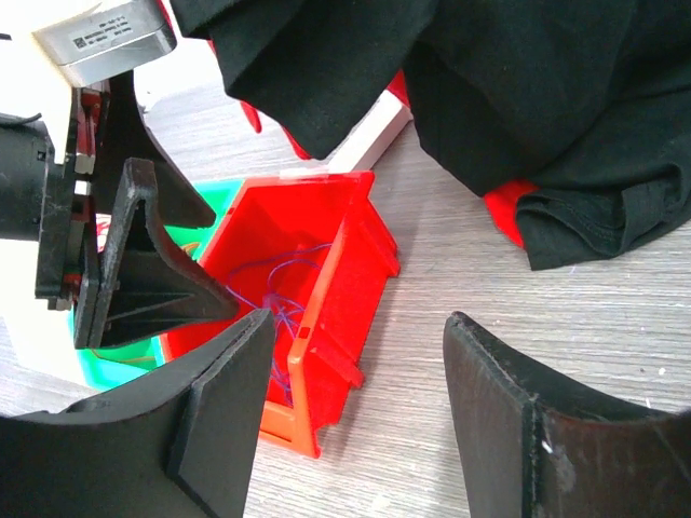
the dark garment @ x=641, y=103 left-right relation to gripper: Right
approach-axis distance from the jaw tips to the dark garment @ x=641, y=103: 18 centimeters
